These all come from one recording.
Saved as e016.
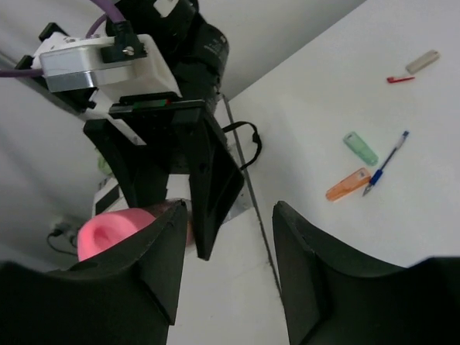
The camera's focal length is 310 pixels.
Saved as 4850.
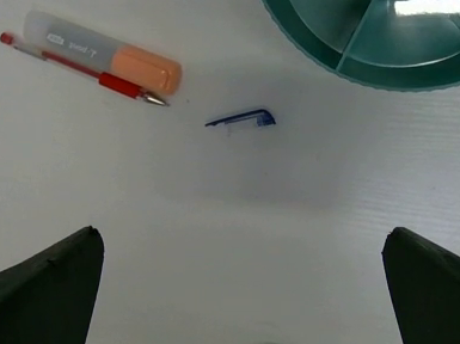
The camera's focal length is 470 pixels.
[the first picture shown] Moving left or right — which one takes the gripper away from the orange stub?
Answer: Left.
